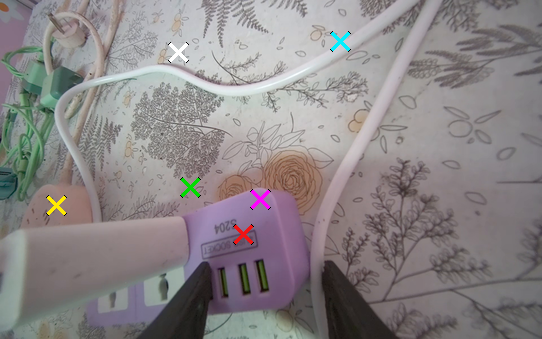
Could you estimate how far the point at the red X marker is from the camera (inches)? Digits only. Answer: 3.6
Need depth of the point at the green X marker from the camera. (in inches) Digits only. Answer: 6.0
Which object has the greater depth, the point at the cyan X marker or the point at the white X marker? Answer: point at the white X marker
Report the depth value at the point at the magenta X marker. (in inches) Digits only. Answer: 3.6
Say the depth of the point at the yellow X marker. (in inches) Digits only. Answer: 7.2
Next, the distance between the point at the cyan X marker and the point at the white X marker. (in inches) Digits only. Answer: 6.1
